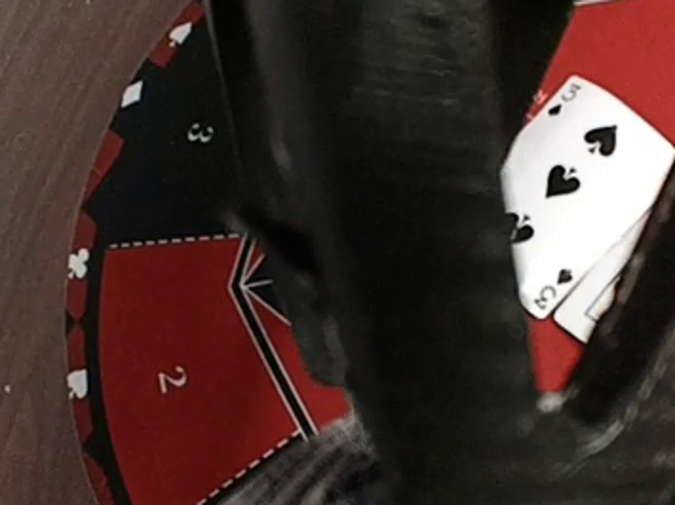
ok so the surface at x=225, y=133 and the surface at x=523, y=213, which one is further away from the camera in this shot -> The surface at x=225, y=133.
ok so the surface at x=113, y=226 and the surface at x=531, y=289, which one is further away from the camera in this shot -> The surface at x=113, y=226.
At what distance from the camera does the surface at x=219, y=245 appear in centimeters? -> 28.0 cm.
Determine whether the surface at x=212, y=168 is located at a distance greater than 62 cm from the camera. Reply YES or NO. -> NO.
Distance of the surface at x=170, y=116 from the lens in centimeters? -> 31.4 cm.
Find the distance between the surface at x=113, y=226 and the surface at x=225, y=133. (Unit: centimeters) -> 7.2 cm.
